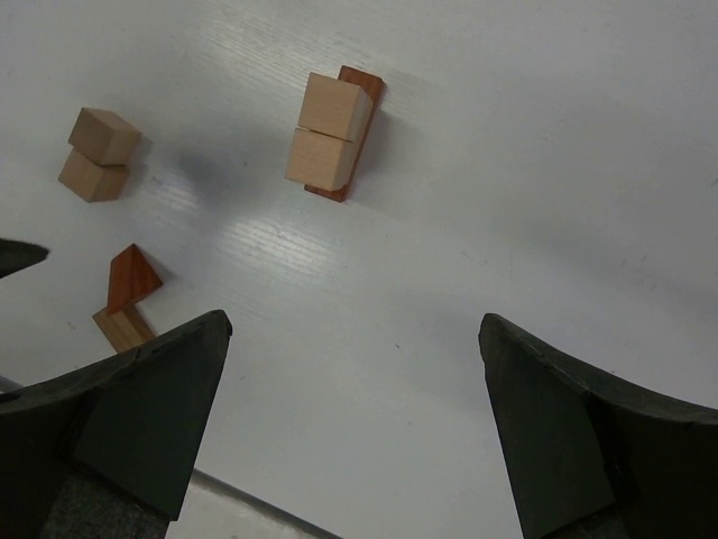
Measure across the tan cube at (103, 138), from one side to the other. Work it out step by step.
Real span ≈ 3.9 cm
Opposite edges: (93, 160), (115, 114)
Apparent span = √((115 - 93)² + (160 - 114)²) = 51 px
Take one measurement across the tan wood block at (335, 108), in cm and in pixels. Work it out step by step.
Real span ≈ 3.0 cm
Opposite edges: (328, 135), (343, 81)
Apparent span = √((343 - 328)² + (135 - 81)²) = 56 px
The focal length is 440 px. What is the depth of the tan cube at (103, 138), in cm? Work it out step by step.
Depth = focal length × real span / apparent span = 440 × 3.9 / 51 = 33.6 cm
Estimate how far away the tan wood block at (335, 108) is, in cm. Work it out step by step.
Depth = focal length × real span / apparent span = 440 × 3.0 / 56 = 23.6 cm
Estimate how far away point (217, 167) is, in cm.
34.0
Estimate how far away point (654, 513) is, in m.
0.06
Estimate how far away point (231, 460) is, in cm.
39.9
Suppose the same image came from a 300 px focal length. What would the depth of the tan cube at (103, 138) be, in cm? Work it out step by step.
Depth = focal length × real span / apparent span = 300 × 3.9 / 51 = 22.9 cm
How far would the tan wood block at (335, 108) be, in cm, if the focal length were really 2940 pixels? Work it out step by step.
Depth = focal length × real span / apparent span = 2940 × 3.0 / 56 = 157.5 cm
